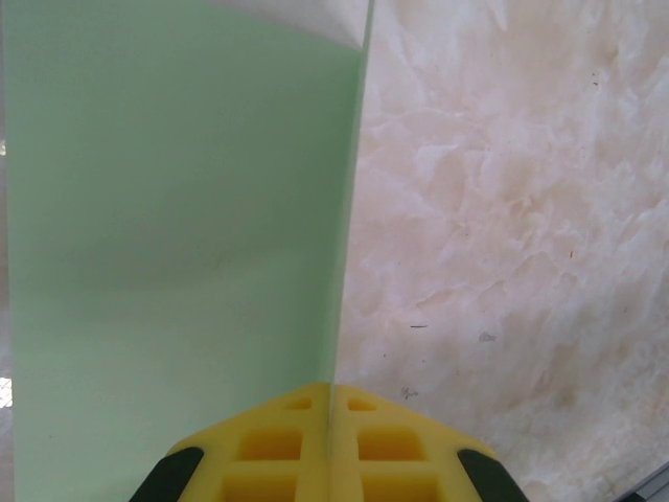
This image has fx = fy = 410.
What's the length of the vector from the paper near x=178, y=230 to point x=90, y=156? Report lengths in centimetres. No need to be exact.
about 3 centimeters
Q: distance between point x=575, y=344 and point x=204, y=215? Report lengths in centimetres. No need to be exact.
about 25 centimeters
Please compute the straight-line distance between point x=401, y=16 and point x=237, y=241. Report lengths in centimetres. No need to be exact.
about 9 centimeters
